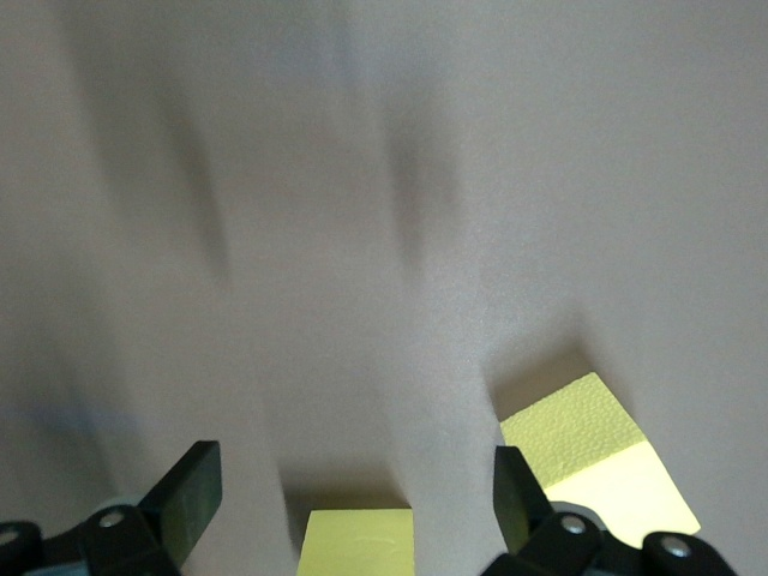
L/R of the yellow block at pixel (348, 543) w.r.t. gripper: left
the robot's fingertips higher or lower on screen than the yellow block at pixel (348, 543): higher
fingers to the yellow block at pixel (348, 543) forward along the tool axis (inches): 3.7
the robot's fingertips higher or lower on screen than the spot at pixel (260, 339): lower
